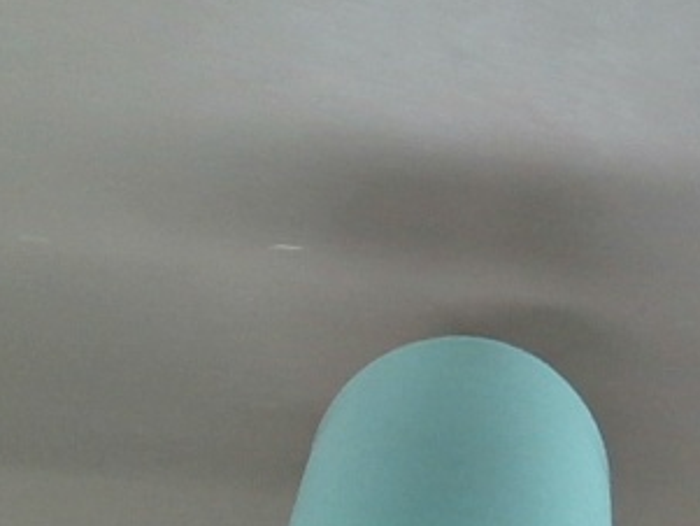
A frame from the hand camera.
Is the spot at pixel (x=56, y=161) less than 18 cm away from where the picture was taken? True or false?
false
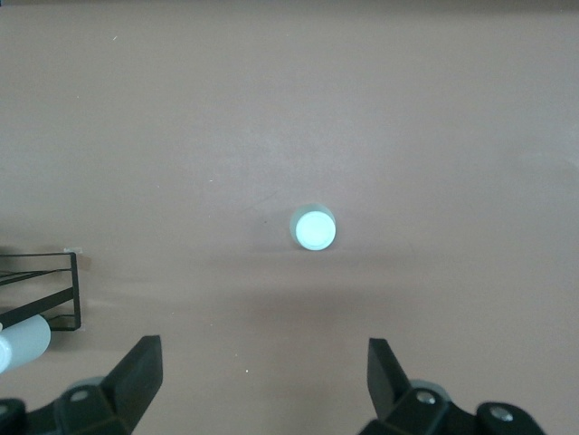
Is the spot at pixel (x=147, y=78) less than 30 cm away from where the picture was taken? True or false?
false
